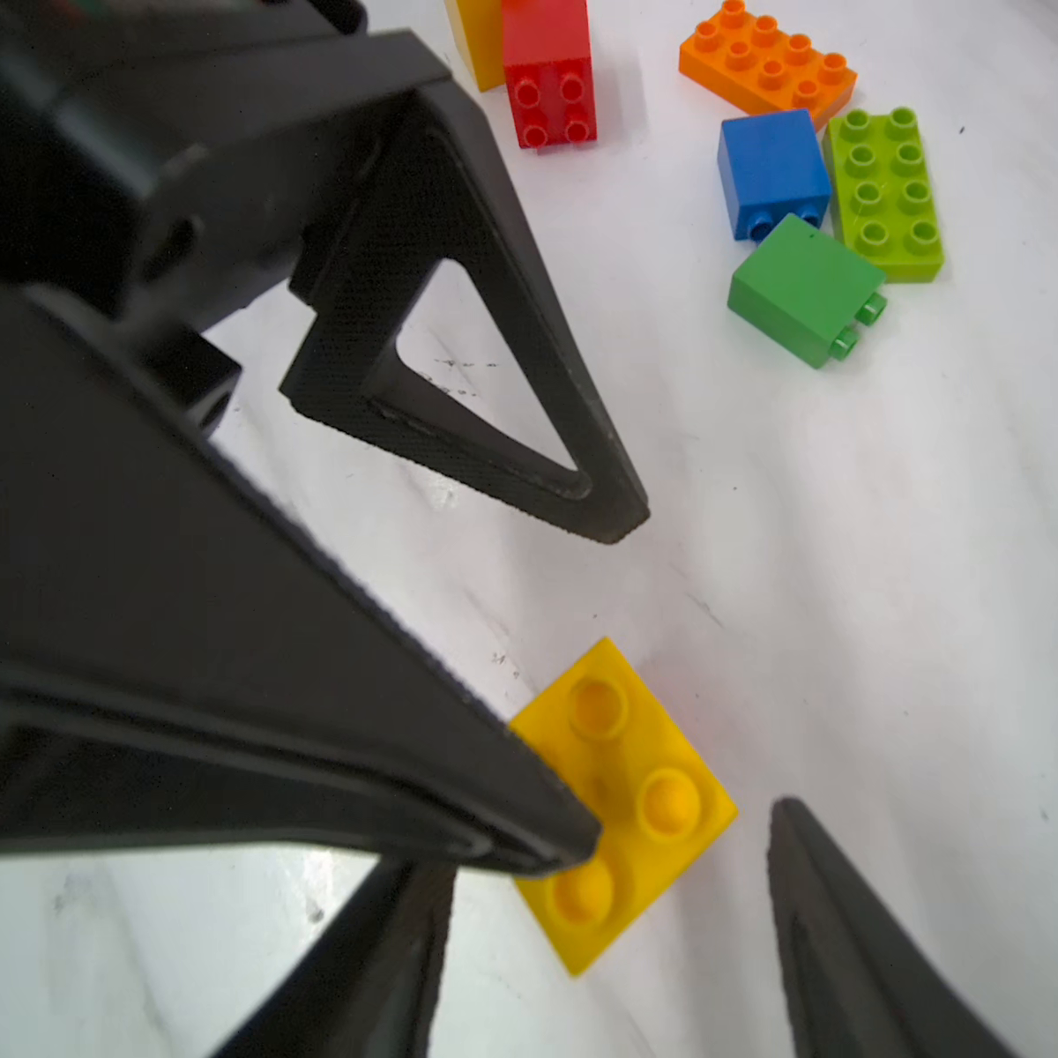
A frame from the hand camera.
Prompt: The direction from the blue brick at (774, 174) to the yellow lego brick at (604, 733) in the image: down or up?
Response: down

Prompt: For the blue brick at (774, 174), the stationary target, which direction must the yellow lego brick at (604, 733) be moved horizontally in the image?
Response: right

Prompt: Does the yellow lego brick at (604, 733) lie farther from the camera than the blue brick at (774, 174), or closer to it?
Response: closer

Prompt: Is the blue brick at (774, 174) broader than 0.07 m? (yes/no)
Response: no

